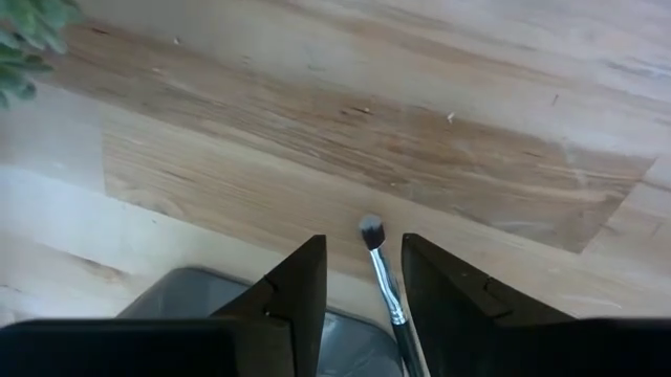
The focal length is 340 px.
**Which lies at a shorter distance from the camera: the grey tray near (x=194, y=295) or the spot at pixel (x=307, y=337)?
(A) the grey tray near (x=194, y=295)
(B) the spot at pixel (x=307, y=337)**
B

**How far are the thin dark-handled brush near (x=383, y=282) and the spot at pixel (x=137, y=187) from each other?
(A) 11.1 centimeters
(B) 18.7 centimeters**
A

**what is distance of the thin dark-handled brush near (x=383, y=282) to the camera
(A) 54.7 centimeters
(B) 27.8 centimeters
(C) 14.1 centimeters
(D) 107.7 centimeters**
C

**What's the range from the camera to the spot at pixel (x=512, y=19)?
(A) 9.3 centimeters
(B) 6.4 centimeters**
A

